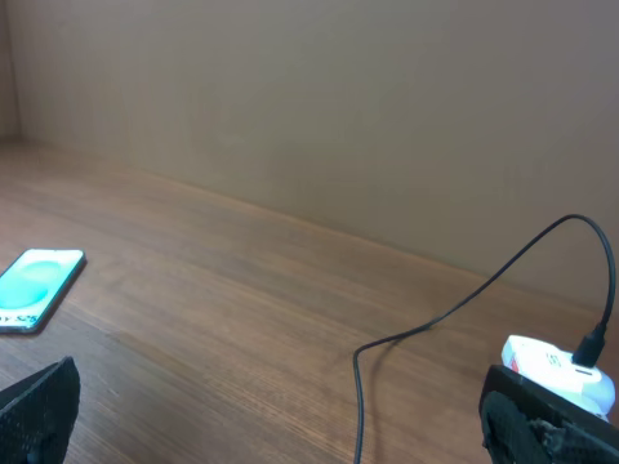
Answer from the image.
> How far apart sideways are the gripper tips and the phone at pixel 10,309, and in what direction? Give it in millimetres.
Left 252 millimeters
> How far in front of the tool tip does the phone at pixel 10,309 sit along the tool axis, ignoring sideways offset? Give it in millimetres.
Around 246 millimeters
> Along the tool's pointing axis, how far past the tip is the white adapter at pixel 566,382? Give it in millimetres.
Around 126 millimeters
